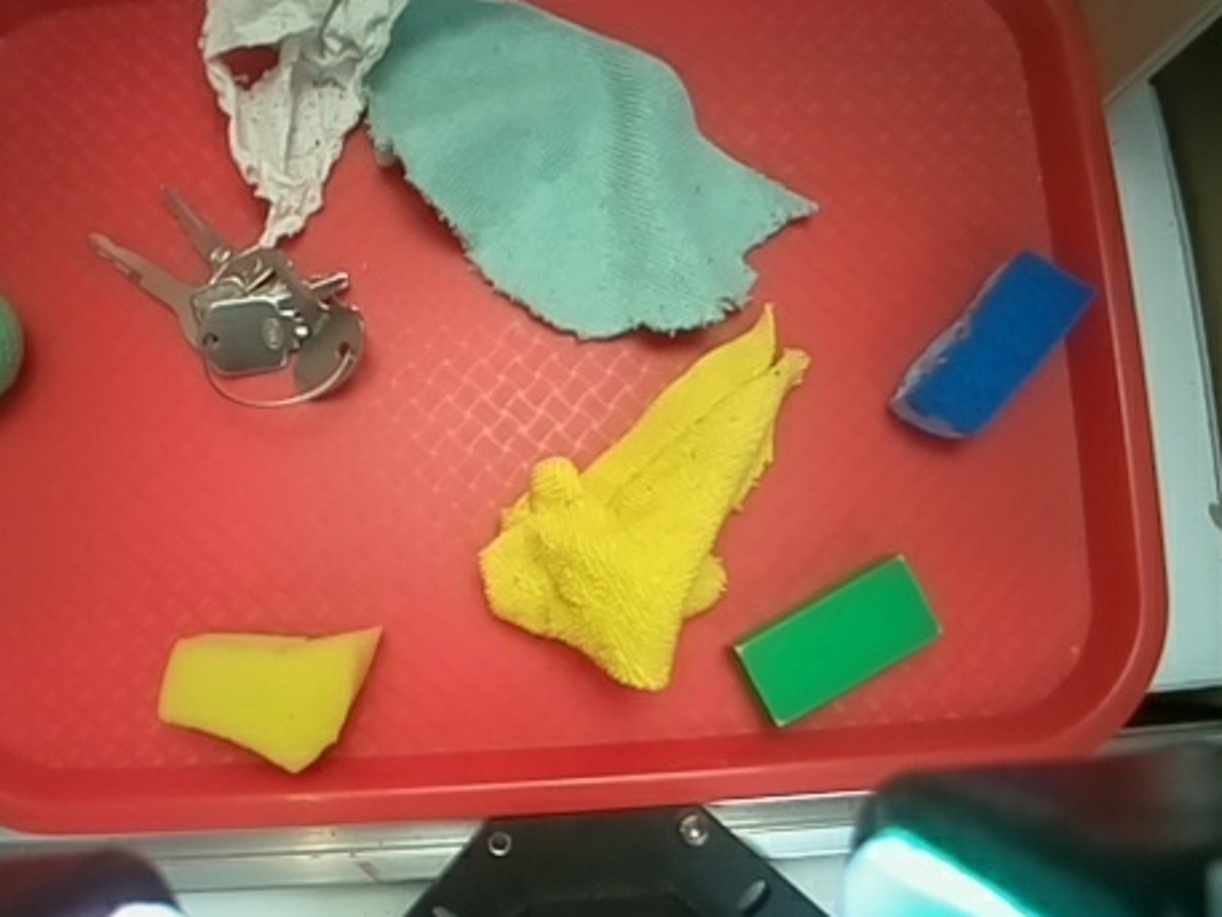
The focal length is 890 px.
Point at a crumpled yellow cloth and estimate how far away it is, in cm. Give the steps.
Position in the image: (637, 536)
Edges: (561, 642), (735, 338)
Span in the image = sqrt((735 - 561)**2 + (642 - 338)**2) = 350 px
True span ~ 11.2 cm
Depth = focal length * true span / span in the image = 890 * 11.2 / 350 = 28.5 cm
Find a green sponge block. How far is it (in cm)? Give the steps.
Position in the image: (835, 642)
Edges: (752, 692), (924, 593)
Span in the image = sqrt((924 - 752)**2 + (692 - 593)**2) = 198 px
True span ~ 6.2 cm
Depth = focal length * true span / span in the image = 890 * 6.2 / 198 = 27.9 cm
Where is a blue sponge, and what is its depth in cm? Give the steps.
Position in the image: (993, 348)
Edges: (920, 430), (1063, 271)
Span in the image = sqrt((1063 - 920)**2 + (430 - 271)**2) = 214 px
True span ~ 7.0 cm
Depth = focal length * true span / span in the image = 890 * 7.0 / 214 = 29.1 cm
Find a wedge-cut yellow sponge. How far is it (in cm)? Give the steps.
Position in the image: (268, 693)
Edges: (158, 708), (356, 699)
Span in the image = sqrt((356 - 158)**2 + (708 - 699)**2) = 198 px
True span ~ 6.3 cm
Depth = focal length * true span / span in the image = 890 * 6.3 / 198 = 28.3 cm
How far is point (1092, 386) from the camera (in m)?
0.285
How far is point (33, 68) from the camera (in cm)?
29.0
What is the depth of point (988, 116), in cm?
29.7
